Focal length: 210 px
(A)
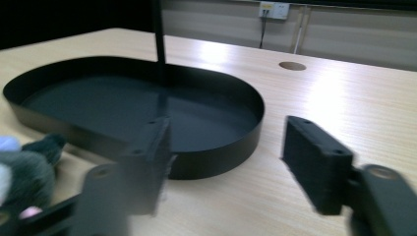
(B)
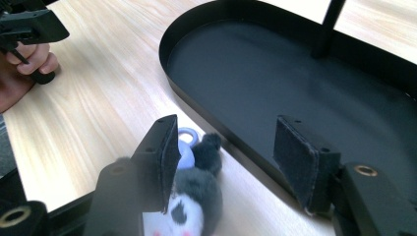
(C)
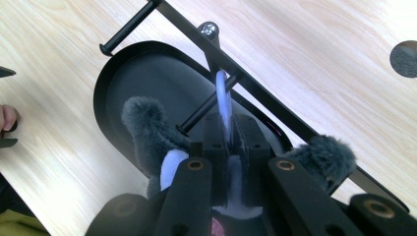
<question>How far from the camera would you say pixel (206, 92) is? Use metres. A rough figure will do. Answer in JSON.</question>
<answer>{"estimate_m": 0.30}</answer>
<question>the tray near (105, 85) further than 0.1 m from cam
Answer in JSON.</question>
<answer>{"estimate": true}</answer>
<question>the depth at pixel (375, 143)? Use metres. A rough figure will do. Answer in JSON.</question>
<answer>{"estimate_m": 0.27}</answer>
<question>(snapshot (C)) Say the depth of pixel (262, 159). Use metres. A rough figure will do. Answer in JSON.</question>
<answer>{"estimate_m": 0.08}</answer>
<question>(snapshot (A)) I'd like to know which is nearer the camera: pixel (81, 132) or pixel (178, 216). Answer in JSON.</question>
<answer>{"estimate": "pixel (178, 216)"}</answer>
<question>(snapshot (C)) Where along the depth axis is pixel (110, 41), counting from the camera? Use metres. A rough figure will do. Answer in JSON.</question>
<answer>{"estimate_m": 0.12}</answer>
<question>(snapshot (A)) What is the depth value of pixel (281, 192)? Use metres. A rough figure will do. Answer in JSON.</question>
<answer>{"estimate_m": 0.16}</answer>
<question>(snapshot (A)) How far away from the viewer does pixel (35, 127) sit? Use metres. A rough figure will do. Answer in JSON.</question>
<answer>{"estimate_m": 0.21}</answer>
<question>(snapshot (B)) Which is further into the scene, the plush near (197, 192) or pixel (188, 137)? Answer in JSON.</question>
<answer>{"estimate": "pixel (188, 137)"}</answer>
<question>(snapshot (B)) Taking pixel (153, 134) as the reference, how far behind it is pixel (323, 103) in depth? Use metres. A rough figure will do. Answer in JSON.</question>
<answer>{"estimate_m": 0.12}</answer>
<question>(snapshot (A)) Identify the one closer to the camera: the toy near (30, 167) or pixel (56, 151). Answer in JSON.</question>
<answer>{"estimate": "toy near (30, 167)"}</answer>
